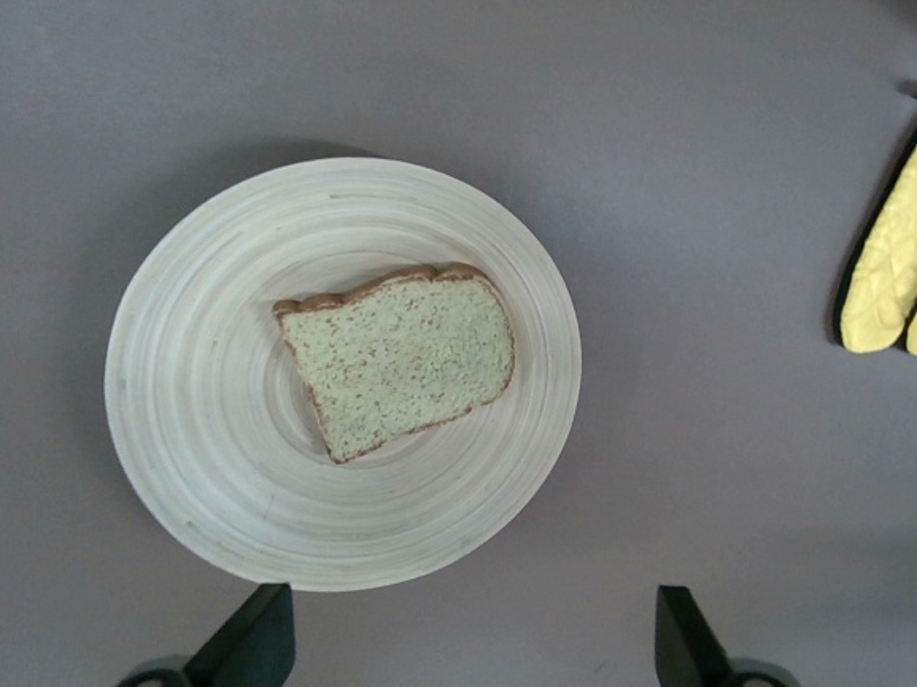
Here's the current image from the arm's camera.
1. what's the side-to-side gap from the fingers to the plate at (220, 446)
Something like 0.18 m left.
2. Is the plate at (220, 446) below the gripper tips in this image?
No.
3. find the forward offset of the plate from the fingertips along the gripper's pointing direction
I'd say 0.23 m.
